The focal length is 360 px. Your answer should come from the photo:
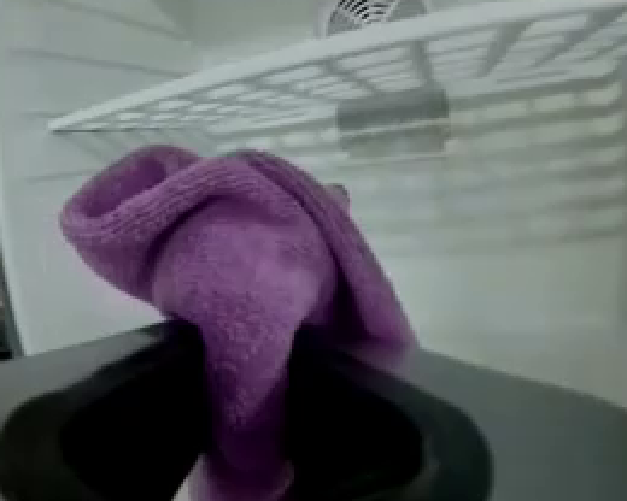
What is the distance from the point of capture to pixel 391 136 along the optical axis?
0.28 meters

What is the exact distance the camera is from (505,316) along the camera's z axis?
0.29 meters

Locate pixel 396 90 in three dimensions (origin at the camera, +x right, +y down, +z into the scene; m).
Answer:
(0.067, -0.118, 0.258)

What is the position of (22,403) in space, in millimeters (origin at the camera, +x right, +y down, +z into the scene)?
(-50, 31, 54)

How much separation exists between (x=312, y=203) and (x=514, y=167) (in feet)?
0.71

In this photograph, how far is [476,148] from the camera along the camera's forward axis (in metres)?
0.26

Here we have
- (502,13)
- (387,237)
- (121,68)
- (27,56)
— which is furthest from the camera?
(387,237)

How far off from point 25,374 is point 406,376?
3.05 inches

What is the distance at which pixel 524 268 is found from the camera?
0.27 m

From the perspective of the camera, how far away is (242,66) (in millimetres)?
119

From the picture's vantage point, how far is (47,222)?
18.6 cm

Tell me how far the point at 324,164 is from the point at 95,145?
0.18 m

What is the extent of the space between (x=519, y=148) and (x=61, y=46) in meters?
0.33

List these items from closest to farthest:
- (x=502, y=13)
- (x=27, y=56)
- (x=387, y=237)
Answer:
(x=502, y=13) → (x=27, y=56) → (x=387, y=237)

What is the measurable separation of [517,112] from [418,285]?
15.2cm

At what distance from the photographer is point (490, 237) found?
0.899 ft

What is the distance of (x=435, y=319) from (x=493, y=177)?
4.75 inches

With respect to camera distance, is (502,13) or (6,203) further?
(6,203)

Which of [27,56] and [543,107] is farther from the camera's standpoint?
[543,107]

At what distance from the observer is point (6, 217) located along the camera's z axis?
6.36 inches

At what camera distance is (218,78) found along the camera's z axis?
0.408ft

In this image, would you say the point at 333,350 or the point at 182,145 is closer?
the point at 333,350

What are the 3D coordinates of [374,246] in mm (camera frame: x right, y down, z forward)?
(51, -2, 307)
